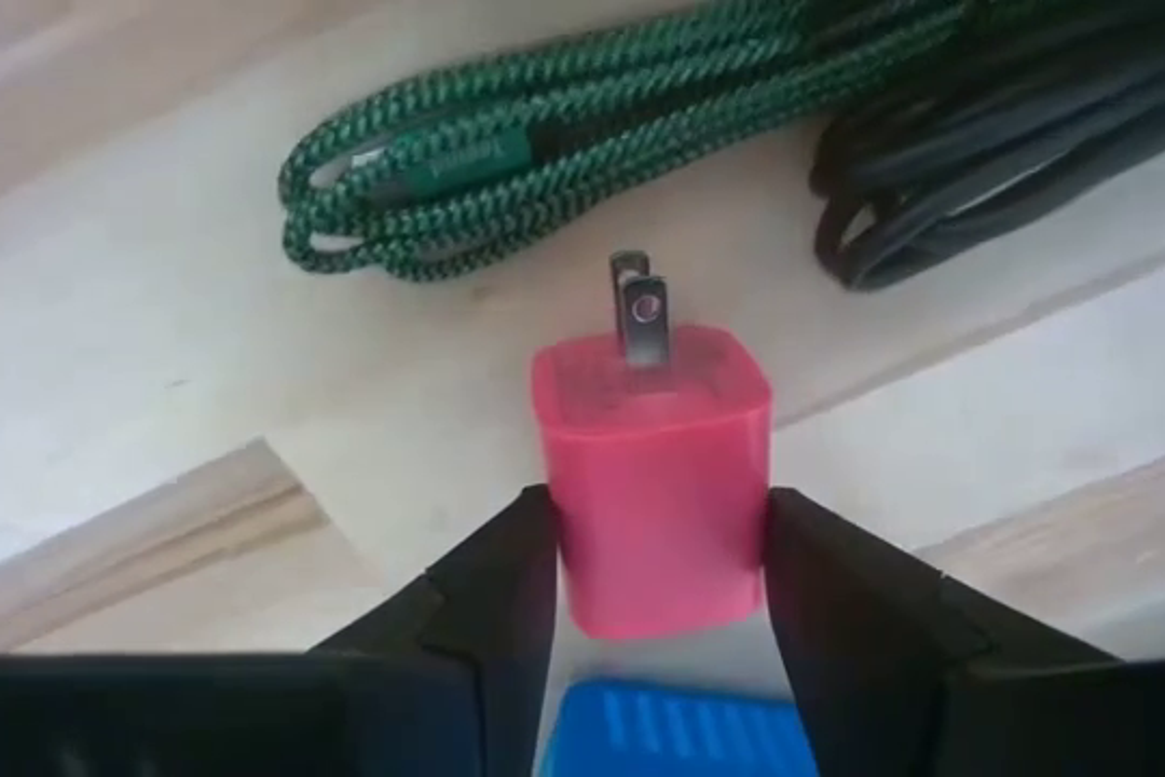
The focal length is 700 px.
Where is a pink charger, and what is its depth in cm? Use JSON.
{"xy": [650, 391], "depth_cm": 9.6}
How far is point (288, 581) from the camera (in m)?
0.147
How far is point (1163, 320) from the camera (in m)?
0.129
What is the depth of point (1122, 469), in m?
0.144
